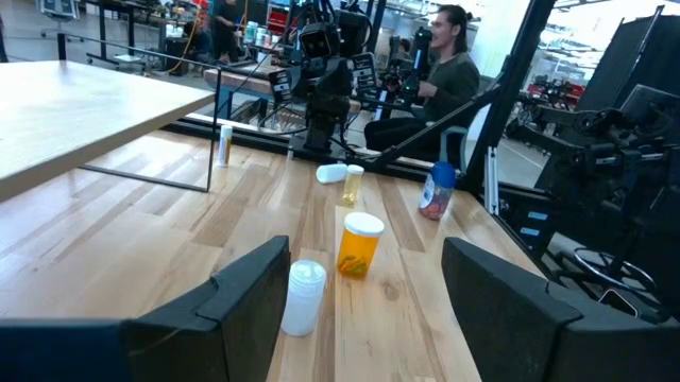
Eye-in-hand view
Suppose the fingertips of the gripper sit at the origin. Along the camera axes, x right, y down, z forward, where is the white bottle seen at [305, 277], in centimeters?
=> (-4.1, 5.1, 18.0)
